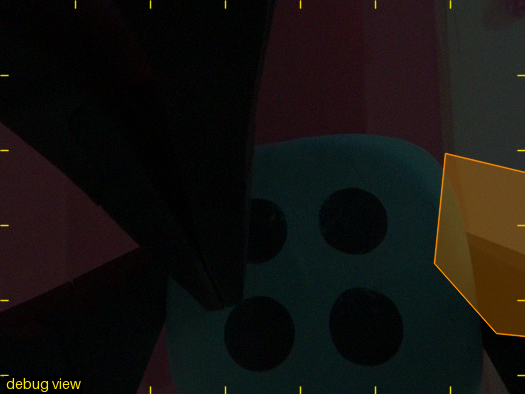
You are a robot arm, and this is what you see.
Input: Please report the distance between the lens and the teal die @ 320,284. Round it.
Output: 0.08 m
